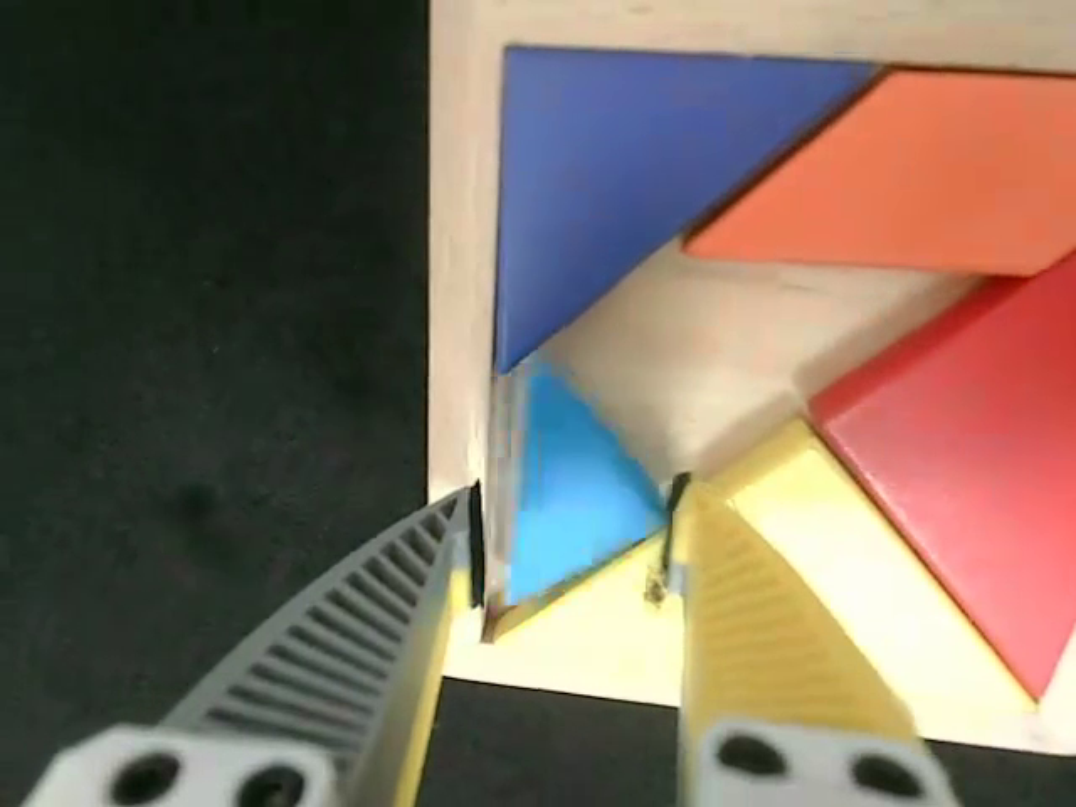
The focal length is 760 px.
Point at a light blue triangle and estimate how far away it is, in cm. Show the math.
Location: (589, 503)
Endpoints: (520, 483), (659, 496)
Size in the image = √((659 − 520)² + (496 − 483)²) = 140 px
Physical size ≈ 2.4 cm
Distance from the camera = focal length × physical size / size in the image = 760 × 2.4 / 140 = 13.0 cm
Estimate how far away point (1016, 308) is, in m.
0.106
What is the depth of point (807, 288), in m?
0.116
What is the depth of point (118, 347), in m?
0.131
